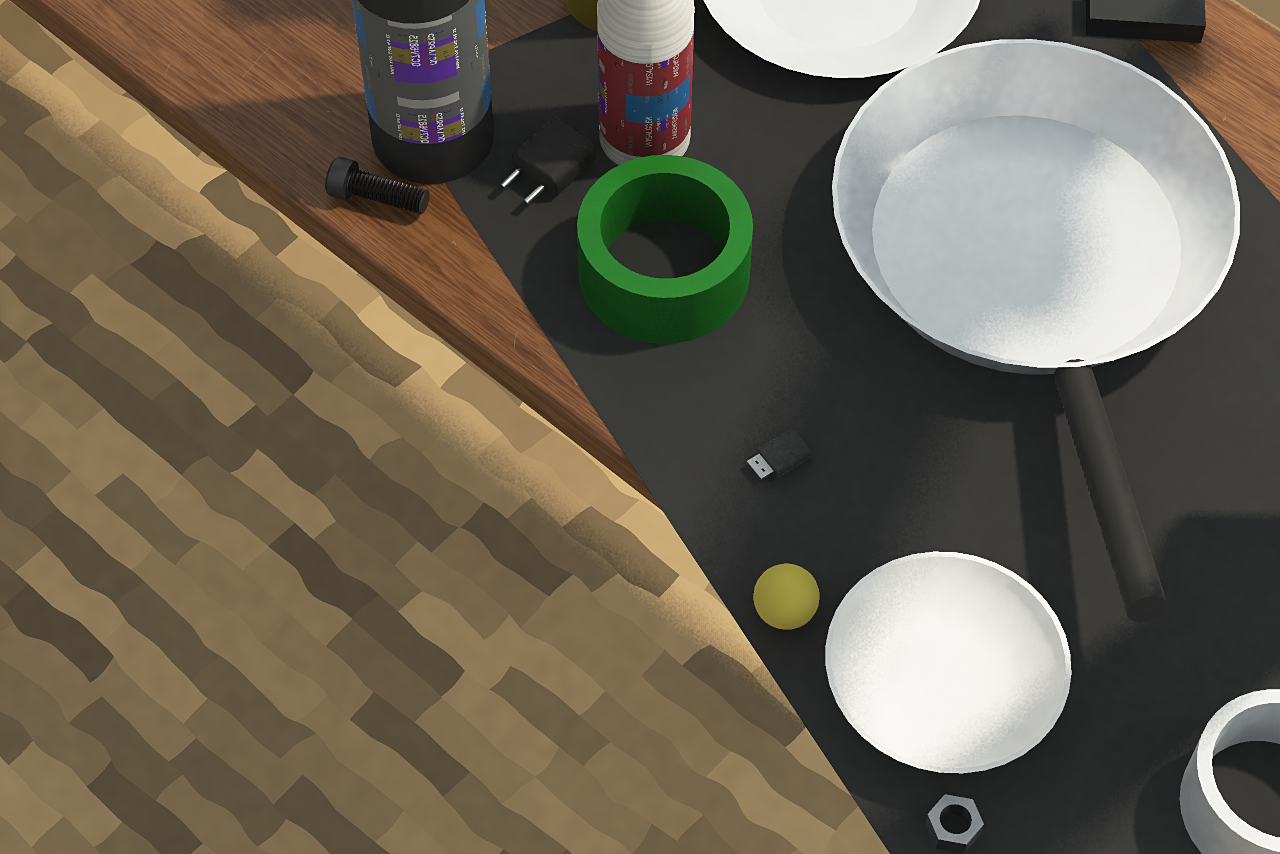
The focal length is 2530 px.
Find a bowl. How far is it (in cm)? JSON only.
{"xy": [948, 662], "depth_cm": 137.7}
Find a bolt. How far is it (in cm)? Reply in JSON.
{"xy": [372, 187], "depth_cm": 152.8}
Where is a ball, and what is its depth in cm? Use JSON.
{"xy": [786, 596], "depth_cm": 136.4}
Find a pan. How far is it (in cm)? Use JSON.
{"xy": [1042, 231], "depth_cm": 152.8}
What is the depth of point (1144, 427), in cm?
146.0
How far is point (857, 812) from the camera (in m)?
2.178
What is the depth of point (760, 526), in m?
1.426
